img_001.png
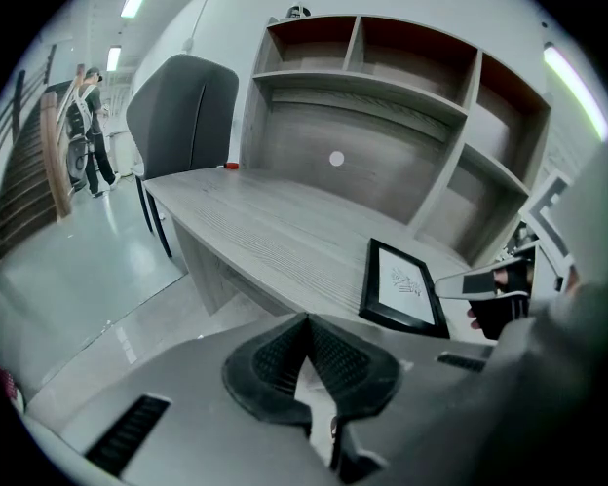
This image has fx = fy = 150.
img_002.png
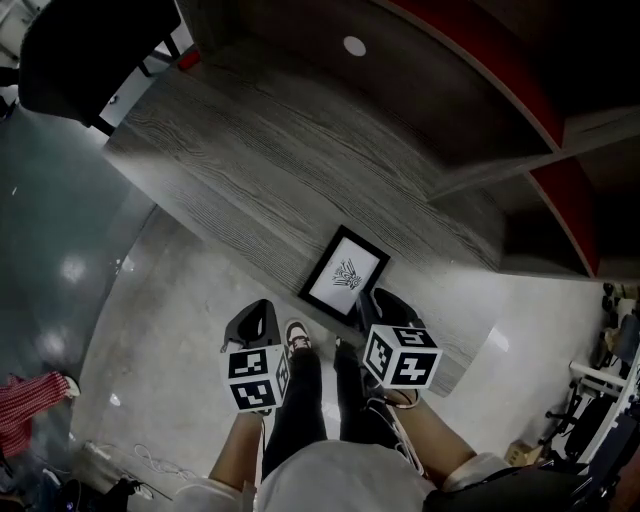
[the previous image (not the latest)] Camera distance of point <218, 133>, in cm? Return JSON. {"answer_cm": 46.8}
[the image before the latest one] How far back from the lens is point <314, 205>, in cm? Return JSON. {"answer_cm": 34.5}
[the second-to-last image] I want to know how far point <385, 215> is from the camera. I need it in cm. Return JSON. {"answer_cm": 42.5}
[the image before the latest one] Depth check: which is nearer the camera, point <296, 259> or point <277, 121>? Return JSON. {"answer": "point <296, 259>"}
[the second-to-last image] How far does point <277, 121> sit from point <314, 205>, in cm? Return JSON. {"answer_cm": 41.8}
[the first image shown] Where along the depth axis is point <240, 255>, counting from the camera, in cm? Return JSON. {"answer_cm": 16.0}
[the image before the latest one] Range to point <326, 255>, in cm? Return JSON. {"answer_cm": 19.7}
